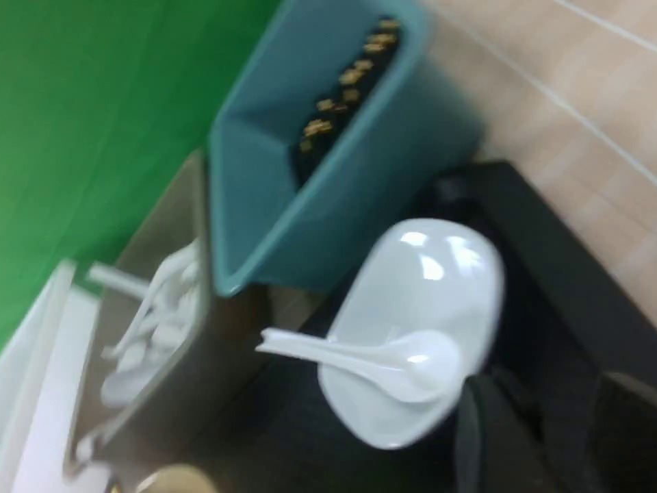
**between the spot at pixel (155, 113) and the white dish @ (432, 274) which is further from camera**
spot at pixel (155, 113)

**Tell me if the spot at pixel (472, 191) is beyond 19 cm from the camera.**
Yes

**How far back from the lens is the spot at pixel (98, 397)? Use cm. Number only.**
58.4

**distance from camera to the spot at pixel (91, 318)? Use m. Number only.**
0.661

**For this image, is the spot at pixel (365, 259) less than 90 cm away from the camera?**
Yes

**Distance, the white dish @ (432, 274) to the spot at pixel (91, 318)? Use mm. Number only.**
433

